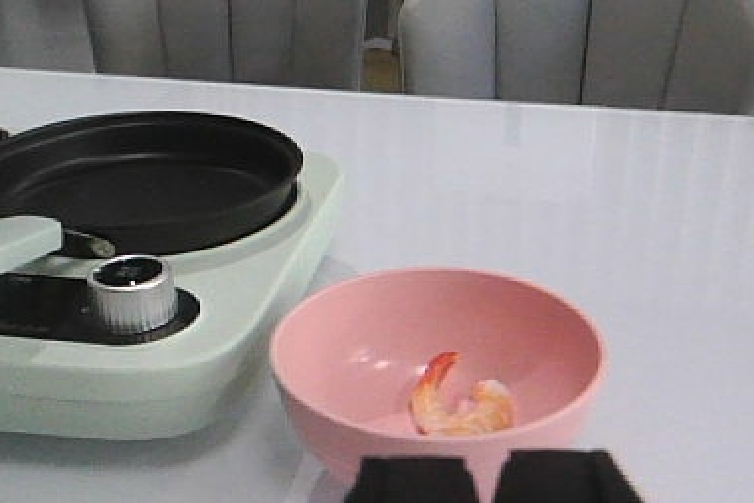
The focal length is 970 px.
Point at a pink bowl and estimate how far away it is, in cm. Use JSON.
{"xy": [353, 349], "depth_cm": 42.3}
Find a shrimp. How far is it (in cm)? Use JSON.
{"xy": [489, 408], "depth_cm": 41.6}
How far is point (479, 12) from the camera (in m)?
1.291
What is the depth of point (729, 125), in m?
0.852
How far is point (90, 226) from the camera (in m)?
0.432
